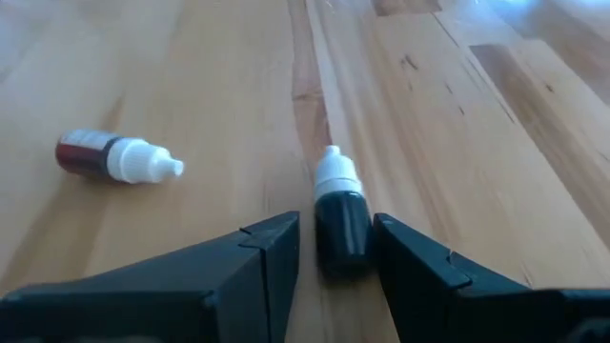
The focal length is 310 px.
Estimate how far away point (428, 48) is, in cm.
17.7
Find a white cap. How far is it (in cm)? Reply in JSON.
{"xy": [337, 179], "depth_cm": 11.1}
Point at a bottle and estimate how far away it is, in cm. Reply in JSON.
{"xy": [96, 153], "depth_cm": 11.9}
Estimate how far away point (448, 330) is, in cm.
5.9
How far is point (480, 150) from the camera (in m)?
0.134
